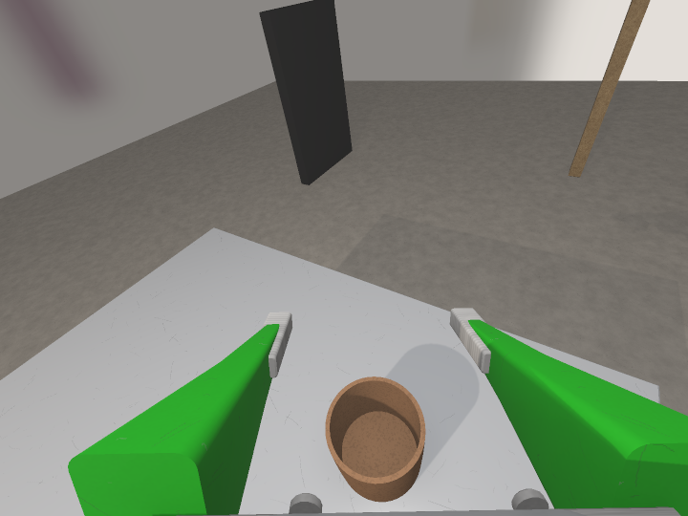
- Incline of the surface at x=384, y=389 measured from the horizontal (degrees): 90
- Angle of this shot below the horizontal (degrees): 41
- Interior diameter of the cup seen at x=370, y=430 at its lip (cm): 8.3
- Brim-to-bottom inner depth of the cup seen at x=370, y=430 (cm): 7.1
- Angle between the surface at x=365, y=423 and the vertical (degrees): 90
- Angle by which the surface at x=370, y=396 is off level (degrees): 89
